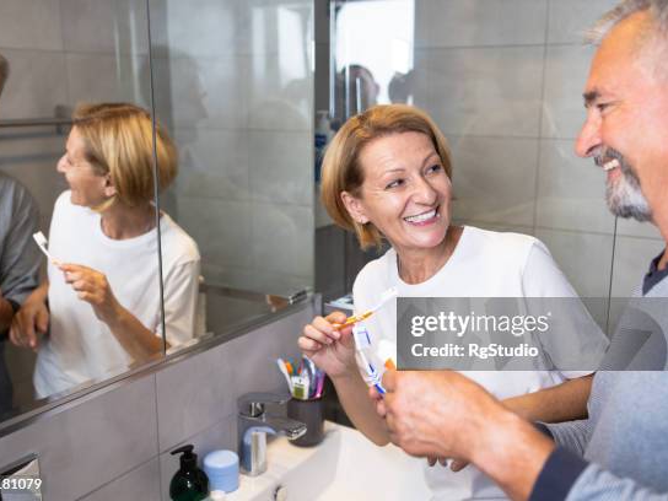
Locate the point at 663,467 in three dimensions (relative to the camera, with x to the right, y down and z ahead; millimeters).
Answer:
(341, 224, 656)

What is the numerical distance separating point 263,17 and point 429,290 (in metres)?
0.85

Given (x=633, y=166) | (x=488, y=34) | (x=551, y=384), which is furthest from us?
(x=488, y=34)

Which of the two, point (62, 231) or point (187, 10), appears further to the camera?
point (187, 10)

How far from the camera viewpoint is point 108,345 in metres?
1.23

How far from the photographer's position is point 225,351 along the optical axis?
1.38 meters

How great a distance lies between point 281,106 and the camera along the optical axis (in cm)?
162

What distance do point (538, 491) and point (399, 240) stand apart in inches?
24.4

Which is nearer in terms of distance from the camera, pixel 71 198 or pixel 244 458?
pixel 71 198

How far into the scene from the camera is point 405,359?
1.18m

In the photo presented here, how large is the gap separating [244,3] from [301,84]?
235 millimetres

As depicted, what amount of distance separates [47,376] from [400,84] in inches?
39.7

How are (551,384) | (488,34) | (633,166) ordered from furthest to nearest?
(488,34), (551,384), (633,166)

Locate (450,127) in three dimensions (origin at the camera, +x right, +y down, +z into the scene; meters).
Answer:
(0.27, -0.29, 1.47)

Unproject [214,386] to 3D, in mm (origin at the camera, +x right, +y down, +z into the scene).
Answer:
(-257, 291, 1356)

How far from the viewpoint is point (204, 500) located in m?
1.25

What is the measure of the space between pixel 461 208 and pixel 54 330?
0.88m

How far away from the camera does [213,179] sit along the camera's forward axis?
5.05ft

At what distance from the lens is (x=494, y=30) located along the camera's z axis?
1377 mm

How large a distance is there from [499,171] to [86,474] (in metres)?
1.04

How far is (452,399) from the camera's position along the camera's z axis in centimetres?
69

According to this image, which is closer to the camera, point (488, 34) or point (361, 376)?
point (361, 376)

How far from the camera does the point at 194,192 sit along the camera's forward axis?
1.47 m
